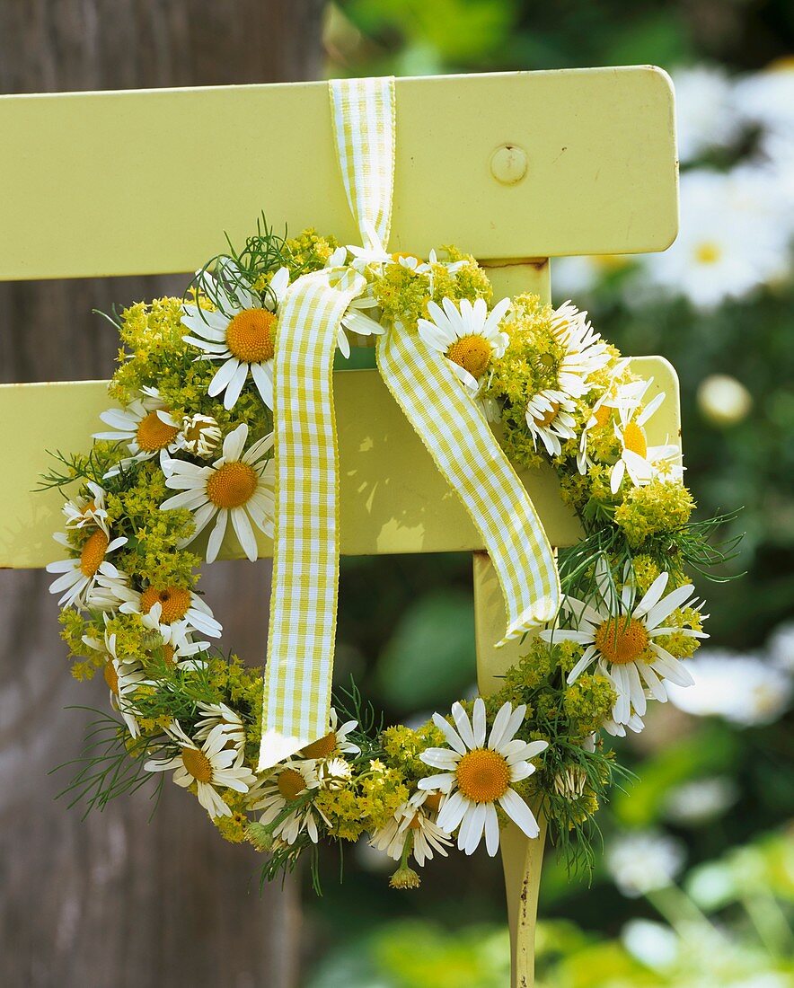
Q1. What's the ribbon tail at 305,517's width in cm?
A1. about 2.3 cm

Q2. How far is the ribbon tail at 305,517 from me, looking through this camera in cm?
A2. about 64.9 cm

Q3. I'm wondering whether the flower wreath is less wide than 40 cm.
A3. yep

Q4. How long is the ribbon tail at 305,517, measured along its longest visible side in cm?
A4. about 18.7 cm

